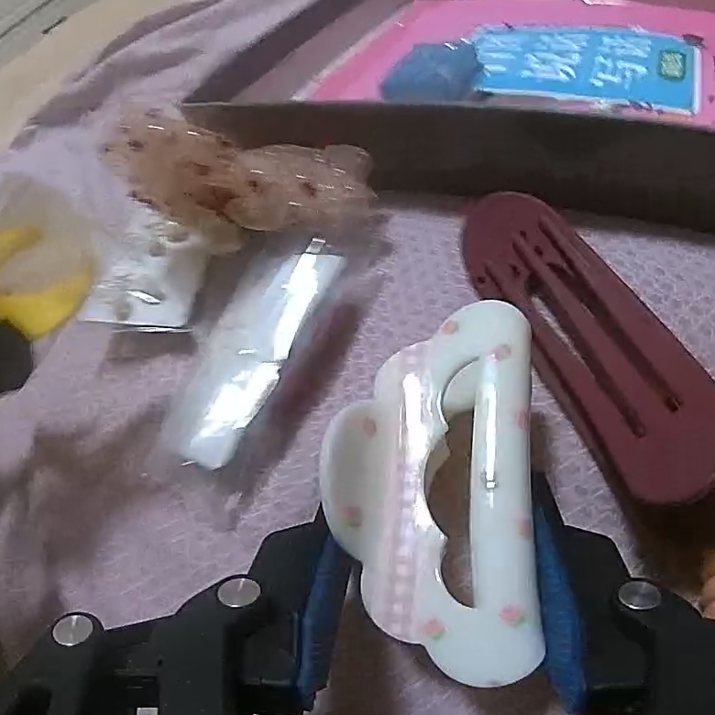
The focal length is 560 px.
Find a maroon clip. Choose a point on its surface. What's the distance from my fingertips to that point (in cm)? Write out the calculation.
Where the fingertips would meet: at (442, 503), depth ≈ 12.9 cm
Maroon clip: at (654, 417), depth ≈ 10.8 cm
Forward = object depth - fingertip depth = 10.8 - 12.9 = -2.1 cm
Right of the fingertips ≈ 4.3 cm
Down from the fingertips ≈ -2.2 cm
Total distance = sqrt(forward^2 + right^2 + down^2) = sqrt((-2.1)^2 + 4.3^2 + (-2.2)^2) = 5.3 cm
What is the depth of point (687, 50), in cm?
23.3
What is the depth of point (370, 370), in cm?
15.3
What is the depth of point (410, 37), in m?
0.297
